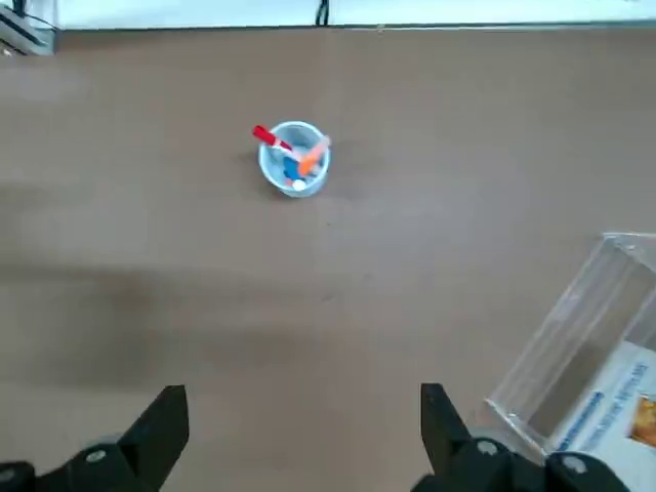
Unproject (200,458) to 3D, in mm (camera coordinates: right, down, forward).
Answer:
(-201, 329, 614)

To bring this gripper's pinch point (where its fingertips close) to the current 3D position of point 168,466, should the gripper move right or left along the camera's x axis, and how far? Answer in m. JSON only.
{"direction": "left", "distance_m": 0.042}

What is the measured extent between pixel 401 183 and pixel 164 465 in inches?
21.20

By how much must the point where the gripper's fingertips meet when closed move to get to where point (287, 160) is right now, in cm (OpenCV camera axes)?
(-5.0, -17.6, 39.8)

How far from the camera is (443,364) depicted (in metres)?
0.61

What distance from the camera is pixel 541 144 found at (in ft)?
1.98

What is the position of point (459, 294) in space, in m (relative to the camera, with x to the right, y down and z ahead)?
(0.200, 0.072, 0.607)

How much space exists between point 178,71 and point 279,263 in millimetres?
340

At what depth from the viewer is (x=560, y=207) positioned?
23.77 inches

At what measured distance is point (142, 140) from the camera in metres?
0.62

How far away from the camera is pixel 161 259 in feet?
2.02

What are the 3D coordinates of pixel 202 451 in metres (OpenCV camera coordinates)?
(-0.198, 0.317, 0.614)

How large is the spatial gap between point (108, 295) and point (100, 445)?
58.8cm

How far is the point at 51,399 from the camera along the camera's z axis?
0.62m

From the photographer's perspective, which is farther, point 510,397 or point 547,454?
point 510,397

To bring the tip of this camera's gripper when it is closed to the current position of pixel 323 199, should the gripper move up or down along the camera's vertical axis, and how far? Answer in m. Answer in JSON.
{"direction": "up", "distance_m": 0.129}

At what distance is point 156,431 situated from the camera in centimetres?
11.8

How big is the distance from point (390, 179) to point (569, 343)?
37.1cm

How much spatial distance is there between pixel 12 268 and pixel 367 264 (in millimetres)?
556

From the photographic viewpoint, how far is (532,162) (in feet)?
1.98

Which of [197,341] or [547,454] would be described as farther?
[197,341]

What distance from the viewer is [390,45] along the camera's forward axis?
60.9 centimetres

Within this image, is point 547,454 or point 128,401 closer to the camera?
point 547,454

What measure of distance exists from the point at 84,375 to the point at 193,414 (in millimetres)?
182

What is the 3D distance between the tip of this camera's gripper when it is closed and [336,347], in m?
0.47
